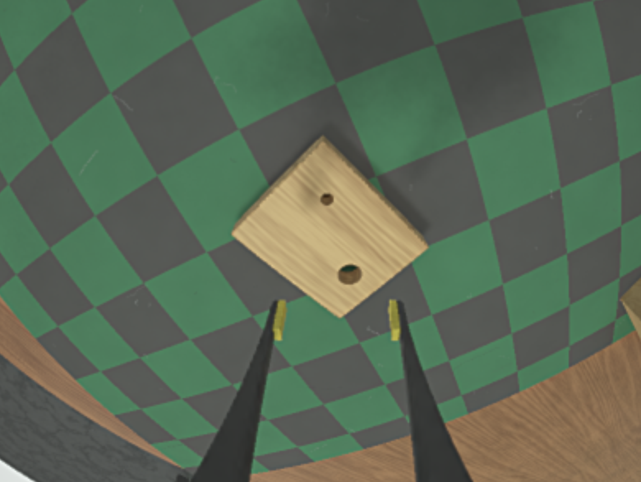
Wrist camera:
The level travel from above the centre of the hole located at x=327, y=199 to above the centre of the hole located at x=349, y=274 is 0.039 meters.
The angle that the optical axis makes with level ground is 61°.
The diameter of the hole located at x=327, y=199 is 0.006 meters.
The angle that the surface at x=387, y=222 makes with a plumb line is 89°.
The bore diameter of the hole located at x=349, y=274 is 0.012 meters.
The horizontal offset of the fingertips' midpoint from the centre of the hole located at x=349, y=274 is 0.016 meters.
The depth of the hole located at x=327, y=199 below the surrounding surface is 0.009 meters.
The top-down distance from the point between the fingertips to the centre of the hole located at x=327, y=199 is 0.024 meters.
